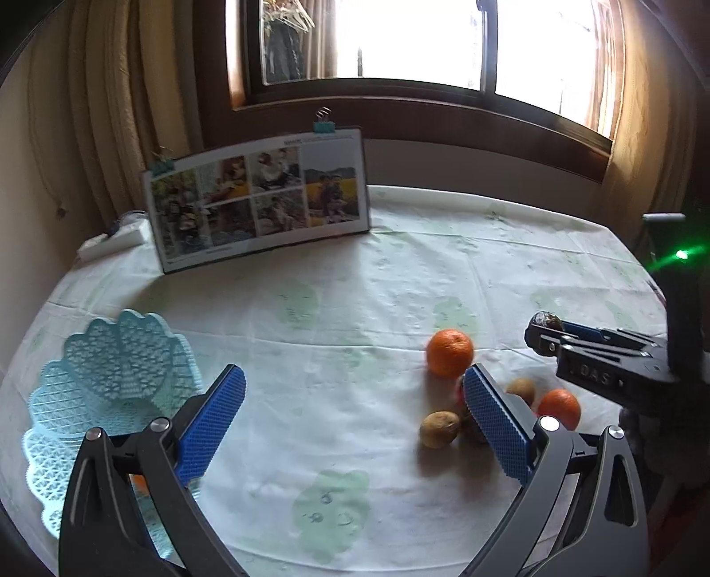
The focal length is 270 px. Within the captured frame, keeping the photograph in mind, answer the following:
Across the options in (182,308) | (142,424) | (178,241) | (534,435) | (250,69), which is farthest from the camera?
(250,69)

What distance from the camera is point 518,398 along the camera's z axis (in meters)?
0.078

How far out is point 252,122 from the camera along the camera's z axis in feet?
1.966

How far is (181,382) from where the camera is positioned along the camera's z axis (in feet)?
0.539

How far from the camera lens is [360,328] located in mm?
241

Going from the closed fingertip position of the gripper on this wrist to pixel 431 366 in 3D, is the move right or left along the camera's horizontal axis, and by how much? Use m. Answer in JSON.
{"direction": "right", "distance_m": 0.060}

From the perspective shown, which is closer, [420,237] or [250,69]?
[420,237]

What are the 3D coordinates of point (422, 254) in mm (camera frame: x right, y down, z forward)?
(85, -44, 322)

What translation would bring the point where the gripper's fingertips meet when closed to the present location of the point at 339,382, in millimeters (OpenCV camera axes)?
(-10, 35, 70)

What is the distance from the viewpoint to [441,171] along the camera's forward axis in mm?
644

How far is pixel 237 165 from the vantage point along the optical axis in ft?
0.928

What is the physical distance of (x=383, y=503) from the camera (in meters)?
0.131

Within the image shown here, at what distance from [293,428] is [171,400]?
0.332 feet

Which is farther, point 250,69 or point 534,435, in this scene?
point 250,69

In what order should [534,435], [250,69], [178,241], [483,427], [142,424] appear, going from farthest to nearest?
1. [250,69]
2. [178,241]
3. [142,424]
4. [483,427]
5. [534,435]

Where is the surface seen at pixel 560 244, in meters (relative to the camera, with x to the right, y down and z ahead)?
(0.346, -0.077, 0.353)

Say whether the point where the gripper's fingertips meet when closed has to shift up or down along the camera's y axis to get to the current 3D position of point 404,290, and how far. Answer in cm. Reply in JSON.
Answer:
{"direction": "up", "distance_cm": 3.6}

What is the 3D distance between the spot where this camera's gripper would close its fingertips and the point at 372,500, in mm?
97

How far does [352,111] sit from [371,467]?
2.318ft

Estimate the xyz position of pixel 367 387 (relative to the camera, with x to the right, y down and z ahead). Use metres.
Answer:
(0.011, 0.072, 0.197)

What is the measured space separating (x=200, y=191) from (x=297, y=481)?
0.318 metres

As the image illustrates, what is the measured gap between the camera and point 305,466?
151 mm

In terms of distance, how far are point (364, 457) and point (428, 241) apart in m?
0.271

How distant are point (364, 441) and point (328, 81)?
83.0 centimetres

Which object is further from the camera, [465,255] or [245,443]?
[465,255]

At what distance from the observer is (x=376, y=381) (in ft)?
0.660

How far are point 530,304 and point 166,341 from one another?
1.152 feet
